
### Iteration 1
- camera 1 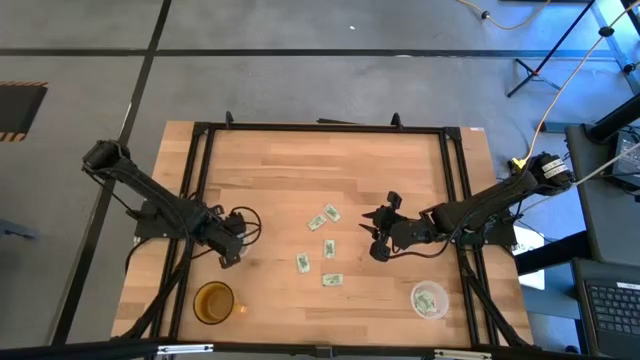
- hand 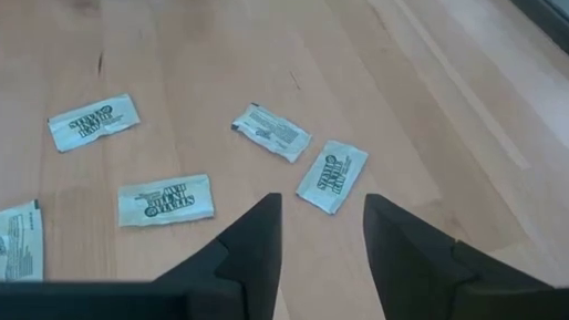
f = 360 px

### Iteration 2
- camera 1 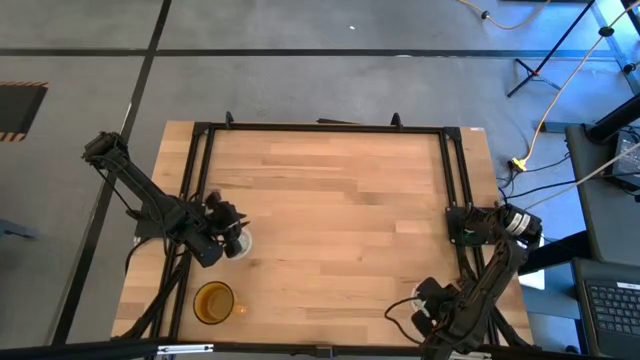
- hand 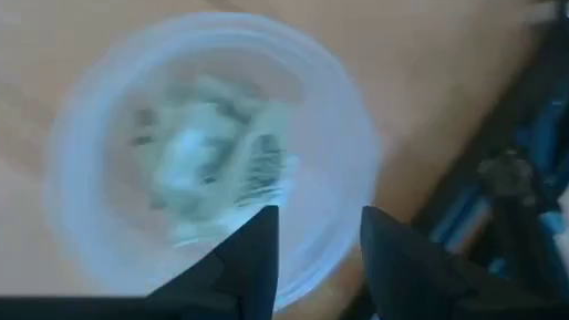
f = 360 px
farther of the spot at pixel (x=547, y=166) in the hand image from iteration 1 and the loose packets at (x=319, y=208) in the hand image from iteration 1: the spot at pixel (x=547, y=166) in the hand image from iteration 1
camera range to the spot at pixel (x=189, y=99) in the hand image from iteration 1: 0.300 m
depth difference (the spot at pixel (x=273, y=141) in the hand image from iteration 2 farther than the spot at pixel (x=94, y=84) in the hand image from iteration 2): 0.026 m
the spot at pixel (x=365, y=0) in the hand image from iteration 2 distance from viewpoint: 0.173 m
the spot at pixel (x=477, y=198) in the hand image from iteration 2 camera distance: 0.195 m
